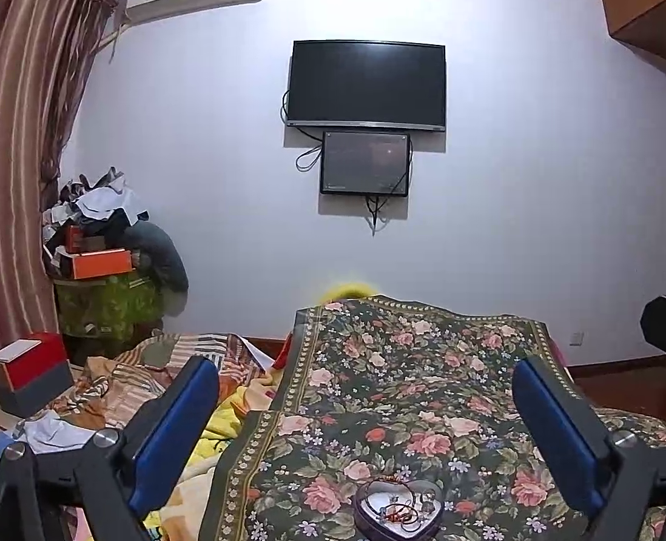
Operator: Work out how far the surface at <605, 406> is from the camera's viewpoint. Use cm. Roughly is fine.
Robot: 144
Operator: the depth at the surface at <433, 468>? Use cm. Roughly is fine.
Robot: 42
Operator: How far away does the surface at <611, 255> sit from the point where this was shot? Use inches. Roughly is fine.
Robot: 64
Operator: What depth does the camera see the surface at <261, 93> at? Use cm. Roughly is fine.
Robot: 166
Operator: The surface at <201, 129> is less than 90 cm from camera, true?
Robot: no
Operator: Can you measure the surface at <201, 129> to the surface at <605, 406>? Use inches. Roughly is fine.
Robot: 99
